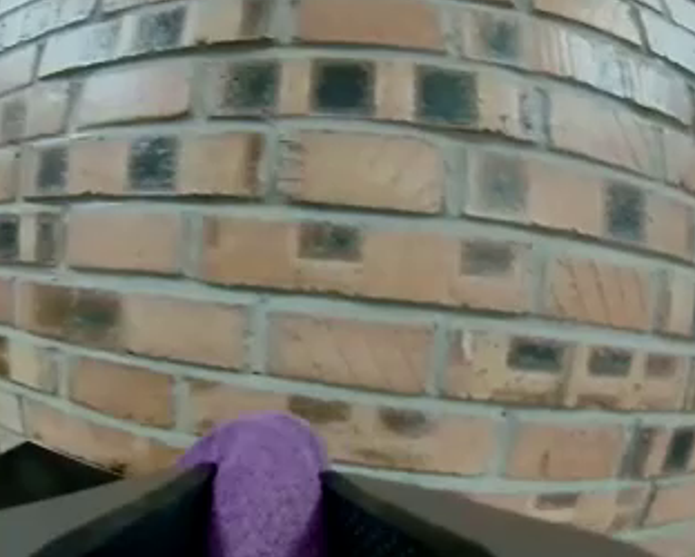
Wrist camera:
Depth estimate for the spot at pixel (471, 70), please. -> 23.0 centimeters
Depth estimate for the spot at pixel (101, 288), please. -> 22.1 centimeters
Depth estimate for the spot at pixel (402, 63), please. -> 22.8 centimeters
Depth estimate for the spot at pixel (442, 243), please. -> 23.0 centimeters
